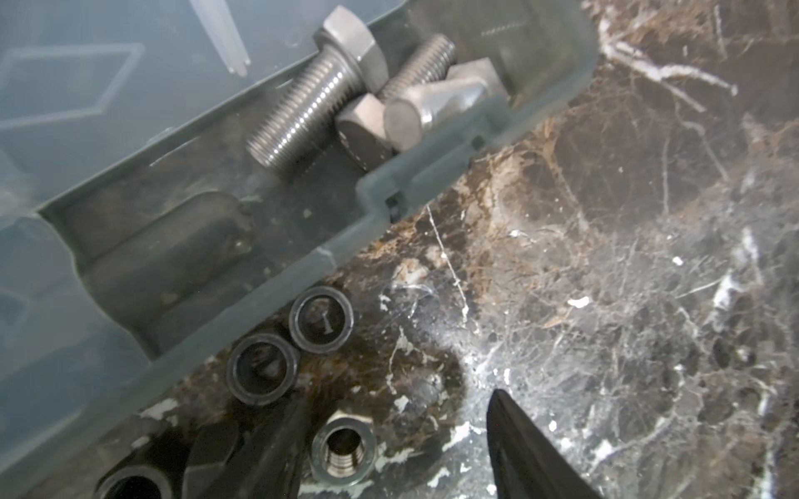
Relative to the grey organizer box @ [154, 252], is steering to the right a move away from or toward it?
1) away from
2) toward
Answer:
1
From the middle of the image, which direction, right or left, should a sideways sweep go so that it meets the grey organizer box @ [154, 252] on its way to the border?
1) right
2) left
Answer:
2
